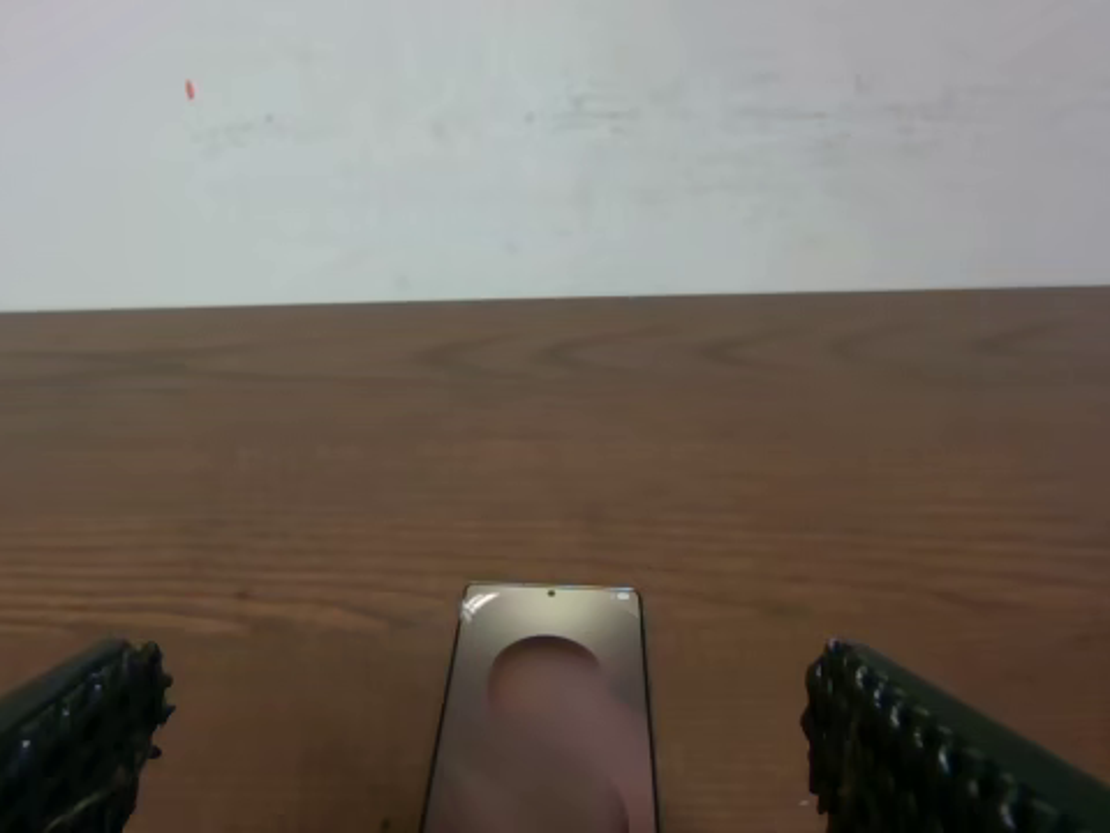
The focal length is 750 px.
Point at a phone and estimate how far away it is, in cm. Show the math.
Pixel: (544, 741)
Opposite edges: (442, 708), (648, 708)
Size in the image = 648 - 442 = 206 px
Actual size ≈ 7.7 cm
Depth = focal length * actual size / size in the image = 750 * 7.7 / 206 = 28.0 cm
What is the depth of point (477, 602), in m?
0.325
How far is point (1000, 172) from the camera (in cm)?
57.6
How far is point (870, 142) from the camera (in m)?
0.562
